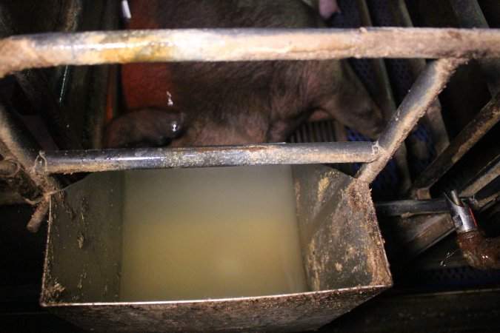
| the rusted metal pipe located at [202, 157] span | 45.0cm. |
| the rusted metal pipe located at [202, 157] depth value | 57.3cm. |
